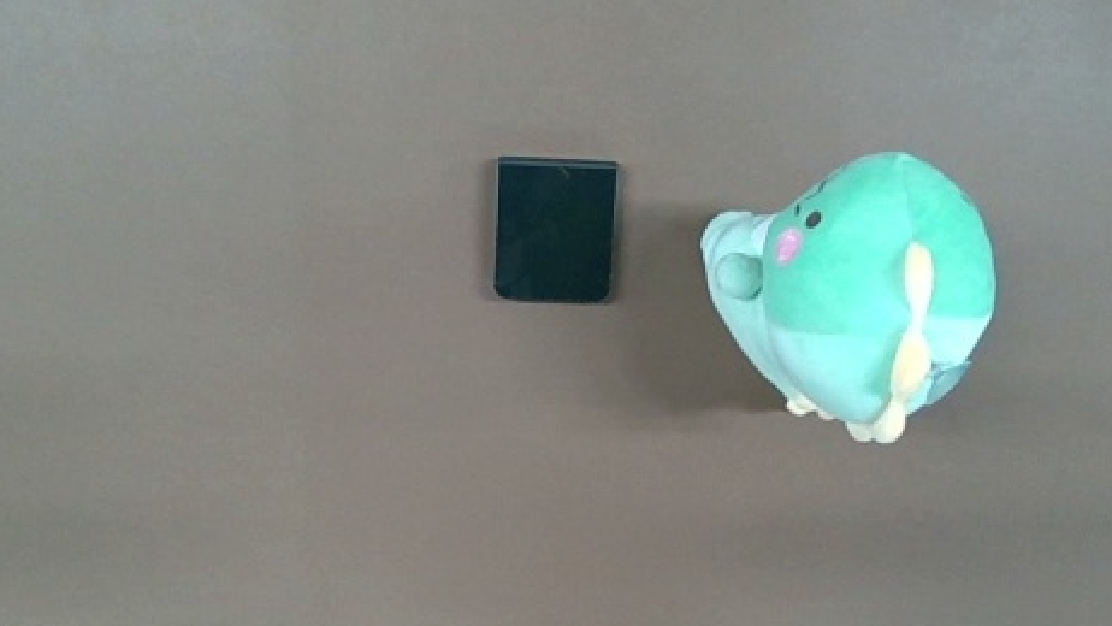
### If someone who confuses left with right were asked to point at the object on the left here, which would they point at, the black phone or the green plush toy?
The green plush toy.

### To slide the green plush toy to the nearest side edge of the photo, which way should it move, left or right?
Right.

